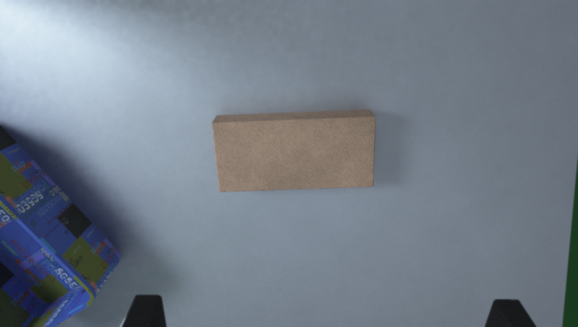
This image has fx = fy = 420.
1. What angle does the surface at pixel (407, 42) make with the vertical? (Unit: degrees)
90°
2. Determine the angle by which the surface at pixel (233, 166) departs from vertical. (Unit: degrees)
90°
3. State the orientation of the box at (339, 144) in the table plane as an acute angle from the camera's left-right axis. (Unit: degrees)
2°
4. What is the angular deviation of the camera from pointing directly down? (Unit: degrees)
20°
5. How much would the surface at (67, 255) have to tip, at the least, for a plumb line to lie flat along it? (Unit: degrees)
0°
